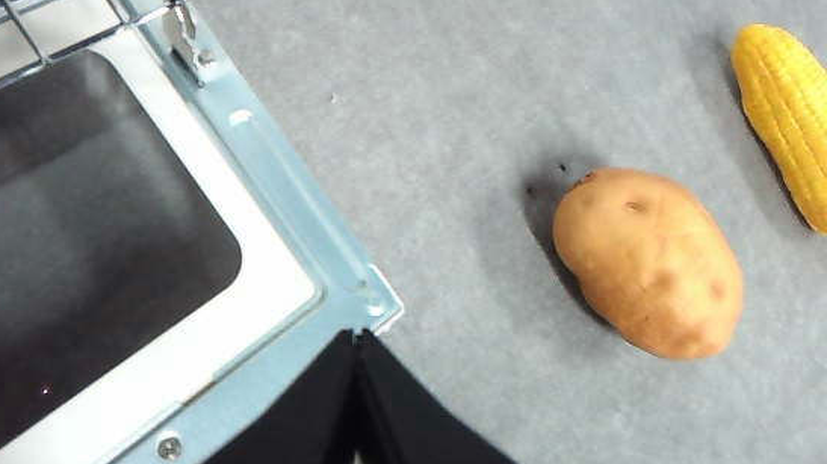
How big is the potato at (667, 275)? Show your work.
True size ≈ 9.4 cm
Edges: (576, 184), (731, 339)
Size in the image = sqrt((731 - 576)^2 + (339 - 184)^2) = 219 px
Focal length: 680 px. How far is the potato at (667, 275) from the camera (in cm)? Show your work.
Depth = focal length * true size / size in the image = 680 * 9.4 / 219 = 29.2 cm
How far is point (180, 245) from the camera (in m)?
0.260
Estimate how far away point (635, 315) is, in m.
0.294
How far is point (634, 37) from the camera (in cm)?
37.7
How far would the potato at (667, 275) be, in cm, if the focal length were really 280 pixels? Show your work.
Depth = focal length * true size / size in the image = 280 * 9.4 / 219 = 12.0 cm
